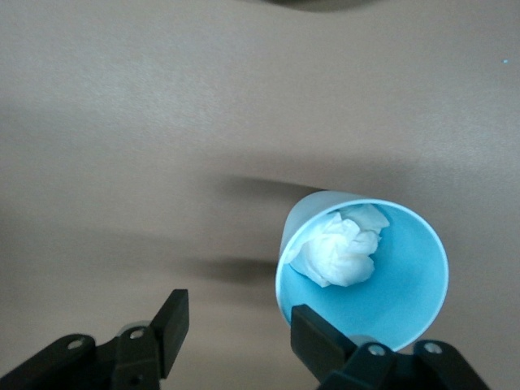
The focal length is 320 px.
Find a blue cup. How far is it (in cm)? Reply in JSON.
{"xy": [391, 308], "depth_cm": 16.4}
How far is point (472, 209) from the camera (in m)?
0.218
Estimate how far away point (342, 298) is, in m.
0.185
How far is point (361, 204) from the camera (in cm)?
18.7
